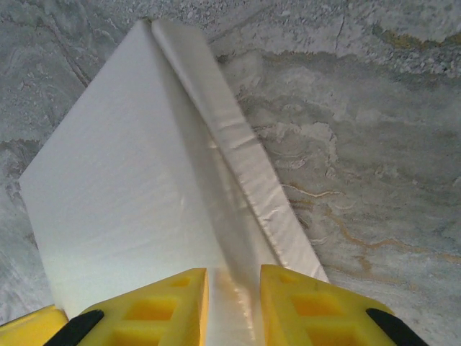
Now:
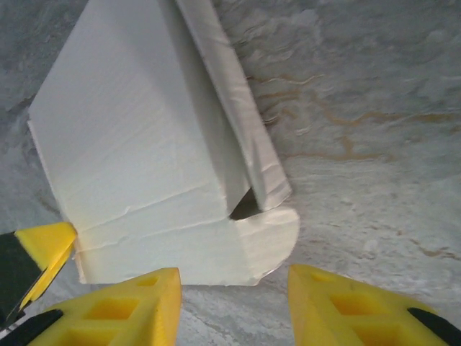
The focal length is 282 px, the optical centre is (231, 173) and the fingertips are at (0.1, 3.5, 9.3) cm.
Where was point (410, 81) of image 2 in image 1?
[435, 219]
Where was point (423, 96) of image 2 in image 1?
[450, 238]
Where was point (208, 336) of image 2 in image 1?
out of view
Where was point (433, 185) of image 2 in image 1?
[457, 321]
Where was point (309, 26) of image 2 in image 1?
[322, 140]
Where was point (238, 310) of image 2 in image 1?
out of view
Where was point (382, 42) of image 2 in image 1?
[404, 175]
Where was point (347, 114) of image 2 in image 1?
[365, 236]
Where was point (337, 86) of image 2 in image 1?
[354, 207]
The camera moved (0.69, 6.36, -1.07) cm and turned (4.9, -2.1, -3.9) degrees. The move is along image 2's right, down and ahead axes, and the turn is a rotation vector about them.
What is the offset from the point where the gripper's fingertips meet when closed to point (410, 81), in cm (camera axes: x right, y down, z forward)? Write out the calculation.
Same point in image 1: (435, 219)
Lens distortion: small
Without the rotation = (435, 219) rotated by (-4.9, 2.1, 3.9) degrees = (451, 261)
Disparity in y = 261 - 81 = 180 px
Pixels from centre = 261 - 173 = 88 px
Depth = (focal length * move down - pixels from centre * move ahead) / disparity = (282 * 6.36 - 88 * (-1.07)) / 180 = (1793.52 - (-94.16)) / 180 = 1887.68 / 180 = 10.5 cm
Right of the camera = (x - centre x) * depth / focal length = (410 - 231) * 10.5 / 282 = 6.7 cm
Down from the camera = (y - centre y) * depth / focal length = (81 - 173) * 10.5 / 282 = -3.4 cm
From the fingertips = (right, down, depth) - fingertips = (6.7, -3.4, 10.5) - (0.1, 3.5, 9.3) = (6.6, -6.9, 1.2) cm
If I closed now, would that point be between the fingertips? no
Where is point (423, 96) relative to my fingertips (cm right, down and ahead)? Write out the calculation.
Same point in image 1: (450, 238)
Lens distortion: small
Without the rotation = (450, 238) rotated by (-4.9, 2.1, 3.9) degrees = (467, 283)
Disparity in y = 283 - 96 = 187 px
Pixels from centre = 283 - 173 = 110 px
Depth = (focal length * move down - pixels from centre * move ahead) / disparity = (282 * 6.36 - 110 * (-1.07)) / 187 = (1793.52 - (-117.7)) / 187 = 1911.22 / 187 = 10.2 cm
Right of the camera = (x - centre x) * depth / focal length = (423 - 231) * 10.2 / 282 = 6.9 cm
Down from the camera = (y - centre y) * depth / focal length = (96 - 173) * 10.2 / 282 = -2.8 cm
From the fingertips = (right, down, depth) - fingertips = (6.9, -2.8, 10.2) - (0.1, 3.5, 9.3) = (6.8, -6.3, 0.9) cm
If I closed now, would that point be between the fingertips? no
